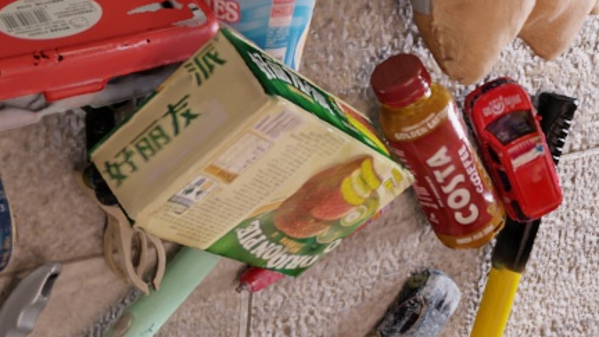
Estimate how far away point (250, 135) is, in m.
0.78
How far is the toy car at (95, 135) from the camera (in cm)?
81.2
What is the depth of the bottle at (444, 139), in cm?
97.0
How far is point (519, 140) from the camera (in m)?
0.98
